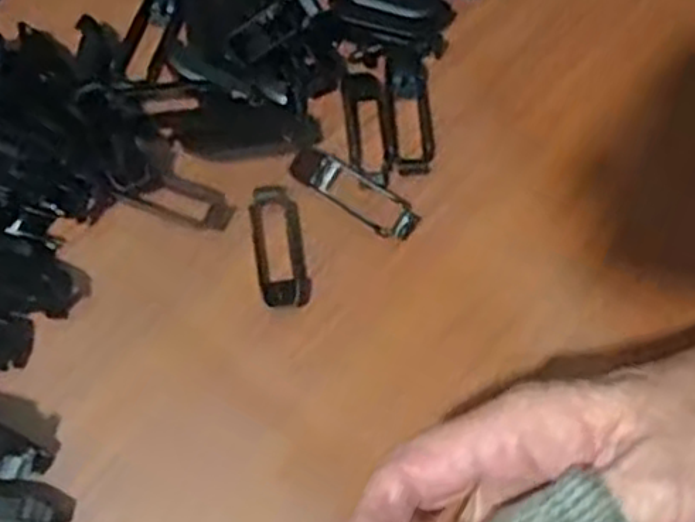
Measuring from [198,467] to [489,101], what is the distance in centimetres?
21.0

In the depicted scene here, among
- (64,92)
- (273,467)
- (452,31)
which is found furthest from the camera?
(452,31)

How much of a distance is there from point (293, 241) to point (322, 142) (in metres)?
0.05

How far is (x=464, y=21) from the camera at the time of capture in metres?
0.43

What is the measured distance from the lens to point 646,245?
15.39 inches

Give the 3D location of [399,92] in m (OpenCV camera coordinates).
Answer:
(0.024, -0.077, 0.413)

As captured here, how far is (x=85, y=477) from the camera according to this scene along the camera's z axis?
346 mm

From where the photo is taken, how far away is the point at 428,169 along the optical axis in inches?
15.56

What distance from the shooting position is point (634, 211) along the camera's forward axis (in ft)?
1.31

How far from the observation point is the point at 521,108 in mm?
423

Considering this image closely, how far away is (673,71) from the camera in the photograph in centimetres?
42.7

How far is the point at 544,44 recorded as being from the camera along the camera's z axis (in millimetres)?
440

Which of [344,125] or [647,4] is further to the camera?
[647,4]

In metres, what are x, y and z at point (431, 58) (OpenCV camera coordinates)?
(0.039, -0.094, 0.418)

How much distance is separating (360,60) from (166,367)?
166 millimetres

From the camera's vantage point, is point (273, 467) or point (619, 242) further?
point (619, 242)

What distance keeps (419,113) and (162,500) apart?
0.20 metres

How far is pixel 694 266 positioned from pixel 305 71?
0.19 m

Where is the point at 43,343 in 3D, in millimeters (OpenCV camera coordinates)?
(-123, 33, 368)

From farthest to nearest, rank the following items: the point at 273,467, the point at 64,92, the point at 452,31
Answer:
the point at 452,31, the point at 64,92, the point at 273,467

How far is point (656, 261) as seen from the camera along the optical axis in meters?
0.39

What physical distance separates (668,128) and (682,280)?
0.08 m
